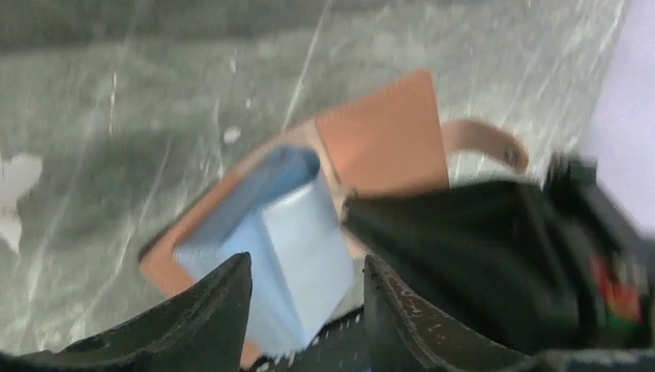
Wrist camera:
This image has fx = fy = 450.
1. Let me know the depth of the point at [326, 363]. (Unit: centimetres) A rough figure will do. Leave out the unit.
31
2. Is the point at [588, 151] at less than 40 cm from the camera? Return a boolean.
False
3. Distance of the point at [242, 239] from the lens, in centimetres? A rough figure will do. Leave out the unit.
18
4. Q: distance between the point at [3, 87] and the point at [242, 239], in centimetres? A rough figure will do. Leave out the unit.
10
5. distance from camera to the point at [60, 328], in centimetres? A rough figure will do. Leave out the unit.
17
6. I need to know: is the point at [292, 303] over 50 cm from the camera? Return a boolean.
False
